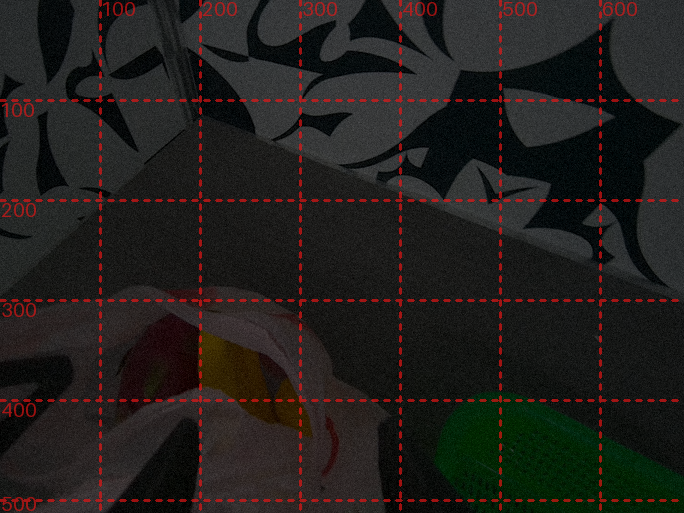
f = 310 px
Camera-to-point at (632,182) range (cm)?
45.5
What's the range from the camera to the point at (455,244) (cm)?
50.1
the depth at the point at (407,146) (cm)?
52.8
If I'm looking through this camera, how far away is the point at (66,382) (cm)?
14.8
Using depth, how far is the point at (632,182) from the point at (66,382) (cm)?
60.8
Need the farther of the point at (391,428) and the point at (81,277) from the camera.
point at (81,277)
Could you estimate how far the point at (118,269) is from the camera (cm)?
40.3
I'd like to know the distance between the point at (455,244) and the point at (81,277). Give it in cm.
54.7
